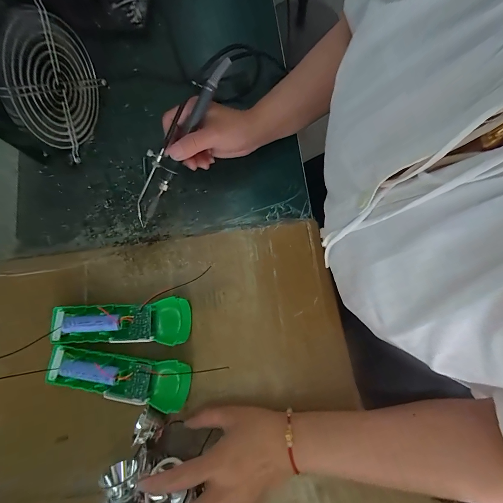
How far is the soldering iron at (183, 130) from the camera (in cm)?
31.7
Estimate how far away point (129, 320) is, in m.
0.304
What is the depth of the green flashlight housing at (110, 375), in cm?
30.9
